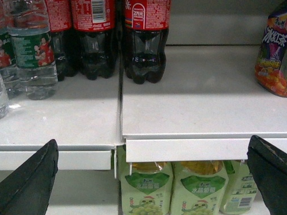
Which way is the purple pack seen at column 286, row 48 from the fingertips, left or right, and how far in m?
right by 0.235m

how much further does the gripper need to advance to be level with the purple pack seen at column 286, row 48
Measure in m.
0.279m

